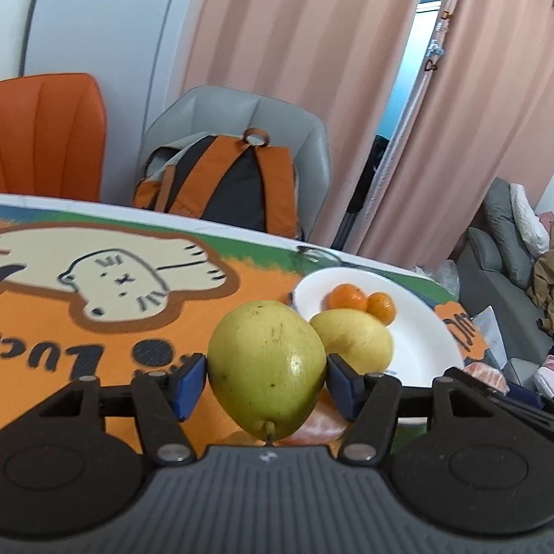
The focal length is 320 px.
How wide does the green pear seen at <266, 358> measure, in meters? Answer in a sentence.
In reality, the green pear seen at <266, 358> is 0.055 m wide.

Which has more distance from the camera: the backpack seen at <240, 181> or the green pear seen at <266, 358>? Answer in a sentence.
Seen from the camera, of the green pear seen at <266, 358> and the backpack seen at <240, 181> the further one is the backpack.

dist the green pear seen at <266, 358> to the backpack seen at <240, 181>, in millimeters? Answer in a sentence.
As the crow flies, the green pear seen at <266, 358> to the backpack seen at <240, 181> is 580 mm.

